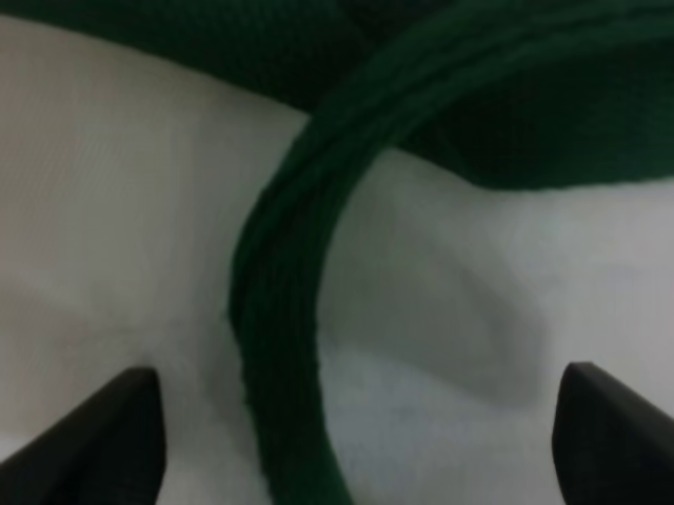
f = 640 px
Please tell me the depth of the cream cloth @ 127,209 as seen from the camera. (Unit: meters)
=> The cream cloth @ 127,209 sits 0.127 m from the camera.
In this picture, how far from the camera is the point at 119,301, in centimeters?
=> The distance from the camera to the point at 119,301 is 13.0 cm.
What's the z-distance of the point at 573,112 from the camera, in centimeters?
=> From the viewpoint of this photo, the point at 573,112 is 12.1 cm away.
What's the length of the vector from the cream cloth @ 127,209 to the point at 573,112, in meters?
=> The cream cloth @ 127,209 and the point at 573,112 are 0.088 m apart.
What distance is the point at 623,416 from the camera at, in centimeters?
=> In camera coordinates, the point at 623,416 has a depth of 9.9 cm.
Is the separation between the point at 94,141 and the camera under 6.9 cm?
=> no
